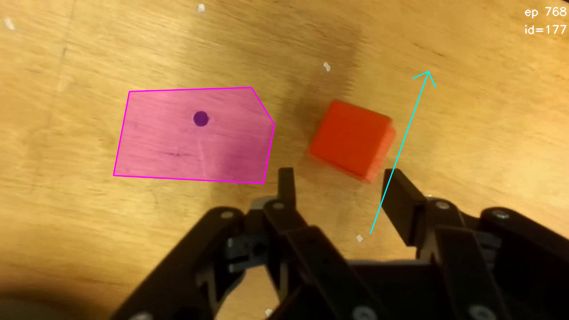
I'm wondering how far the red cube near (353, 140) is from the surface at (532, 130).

15.8 centimeters.

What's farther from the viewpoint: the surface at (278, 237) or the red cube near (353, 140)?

The red cube near (353, 140).

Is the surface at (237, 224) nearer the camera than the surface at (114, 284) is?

Yes.

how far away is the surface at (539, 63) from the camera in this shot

23.9 centimeters.

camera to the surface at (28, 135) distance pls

18.4 centimeters.

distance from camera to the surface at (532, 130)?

24.5 centimeters.

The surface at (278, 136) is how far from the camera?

21.1 centimeters.

